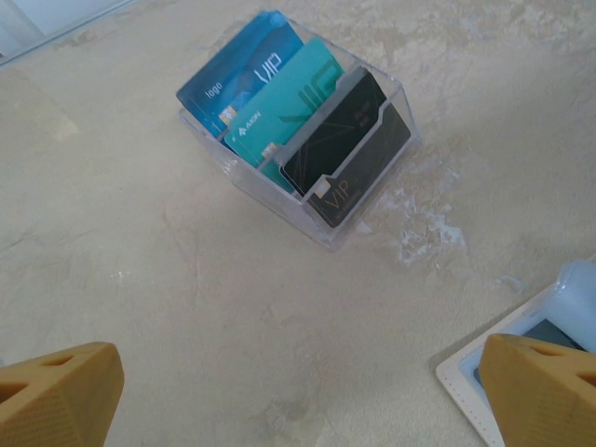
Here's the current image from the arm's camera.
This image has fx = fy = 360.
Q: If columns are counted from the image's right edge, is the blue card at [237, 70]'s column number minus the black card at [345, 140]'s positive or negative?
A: positive
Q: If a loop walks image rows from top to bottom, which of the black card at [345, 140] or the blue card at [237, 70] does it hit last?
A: the black card
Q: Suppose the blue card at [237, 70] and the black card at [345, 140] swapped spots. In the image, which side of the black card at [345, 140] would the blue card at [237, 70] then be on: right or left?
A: right
